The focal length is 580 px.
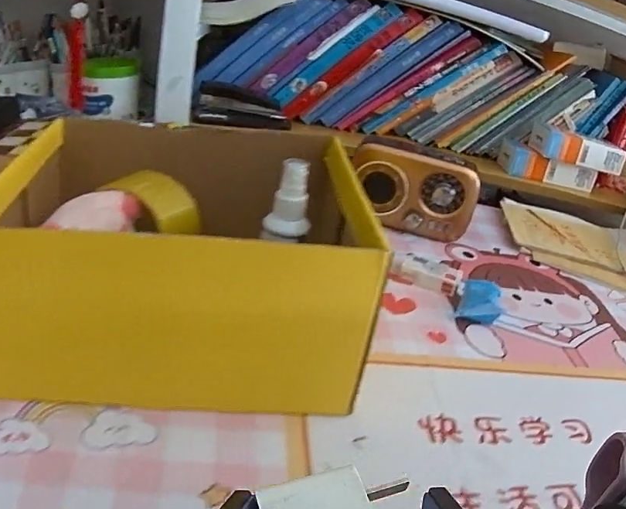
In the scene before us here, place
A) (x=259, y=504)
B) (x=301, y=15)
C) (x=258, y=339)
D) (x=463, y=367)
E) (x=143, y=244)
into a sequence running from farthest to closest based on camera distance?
(x=301, y=15) > (x=463, y=367) > (x=258, y=339) > (x=143, y=244) > (x=259, y=504)

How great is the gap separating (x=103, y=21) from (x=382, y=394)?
2.494 feet

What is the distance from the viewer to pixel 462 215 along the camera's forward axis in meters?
0.603

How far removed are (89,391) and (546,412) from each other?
0.318 meters

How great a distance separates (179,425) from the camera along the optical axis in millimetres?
327

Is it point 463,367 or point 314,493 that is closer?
point 314,493

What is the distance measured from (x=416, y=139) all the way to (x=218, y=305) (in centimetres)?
59.4

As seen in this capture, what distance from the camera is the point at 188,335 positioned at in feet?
1.021

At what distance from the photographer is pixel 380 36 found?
75.3 centimetres

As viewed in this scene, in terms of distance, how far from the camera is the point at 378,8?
735 mm

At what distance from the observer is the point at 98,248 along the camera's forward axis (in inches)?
11.00

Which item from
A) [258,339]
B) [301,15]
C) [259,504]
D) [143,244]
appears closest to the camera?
[259,504]

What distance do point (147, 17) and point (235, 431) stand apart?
2.551 ft

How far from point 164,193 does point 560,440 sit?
34.4 centimetres

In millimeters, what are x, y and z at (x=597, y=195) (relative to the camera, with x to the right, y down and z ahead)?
(427, -104, 805)

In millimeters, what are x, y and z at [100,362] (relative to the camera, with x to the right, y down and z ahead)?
(-123, 58, 313)

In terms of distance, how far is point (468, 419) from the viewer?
0.373 metres

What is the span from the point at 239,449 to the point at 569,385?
0.275 metres

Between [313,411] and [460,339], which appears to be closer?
[313,411]

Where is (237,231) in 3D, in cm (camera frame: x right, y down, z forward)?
(-6.7, -2.1, 51.7)

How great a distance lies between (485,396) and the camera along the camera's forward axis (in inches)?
15.63

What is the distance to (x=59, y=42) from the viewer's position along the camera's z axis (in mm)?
814

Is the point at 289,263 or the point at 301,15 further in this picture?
the point at 301,15
